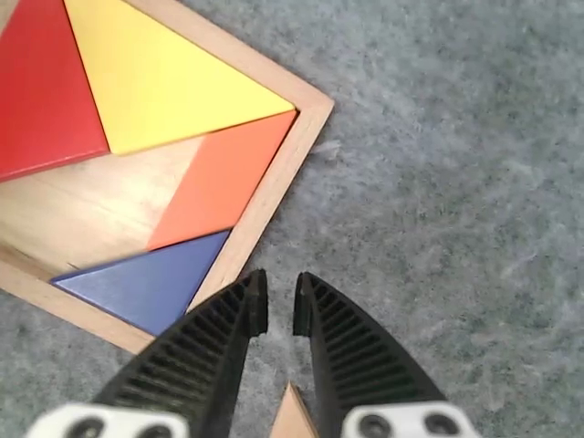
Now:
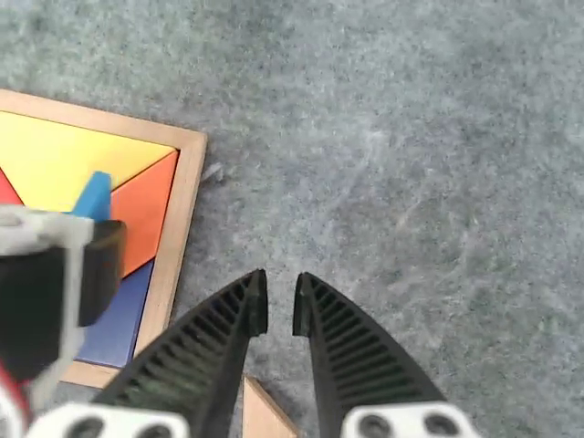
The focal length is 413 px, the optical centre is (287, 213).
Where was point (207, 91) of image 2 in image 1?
[348, 48]
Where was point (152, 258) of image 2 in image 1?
[231, 226]
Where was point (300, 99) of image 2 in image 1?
[448, 95]
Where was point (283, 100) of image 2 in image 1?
[429, 90]
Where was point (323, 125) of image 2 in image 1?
[464, 135]
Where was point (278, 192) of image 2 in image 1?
[387, 194]
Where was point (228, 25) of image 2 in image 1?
out of view
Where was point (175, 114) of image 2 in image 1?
[302, 63]
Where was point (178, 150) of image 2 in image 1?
[298, 110]
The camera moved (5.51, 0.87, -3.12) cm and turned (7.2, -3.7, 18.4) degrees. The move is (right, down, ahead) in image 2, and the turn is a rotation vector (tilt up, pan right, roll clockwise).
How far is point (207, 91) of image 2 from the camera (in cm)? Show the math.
Match in image 1: (348, 48)
Lens distortion: small
Without the rotation = (348, 48) rotated by (-7.2, 3.7, -18.4) degrees = (326, 89)
Disparity in x = 326 - 207 = 119 px
Pixels from centre = 326 - 287 = 39 px
Depth = (focal length × move right - pixels from centre × move ahead) / disparity = (413 × 5.51 - 39 × (-3.12)) / 119 = (2275.63 - (-121.68)) / 119 = 2397.31 / 119 = 20.1 cm
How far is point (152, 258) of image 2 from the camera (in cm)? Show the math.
Match in image 1: (231, 226)
Lens distortion: small
Without the rotation = (231, 226) rotated by (-7.2, 3.7, -18.4) degrees = (272, 290)
Disparity in x = 272 - 152 = 120 px
Pixels from centre = 272 - 287 = -15 px
Depth = (focal length × move right - pixels from centre × move ahead) / disparity = (413 × 5.51 - (-15) × (-3.12)) / 120 = (2275.63 - 46.8) / 120 = 2228.83 / 120 = 18.6 cm
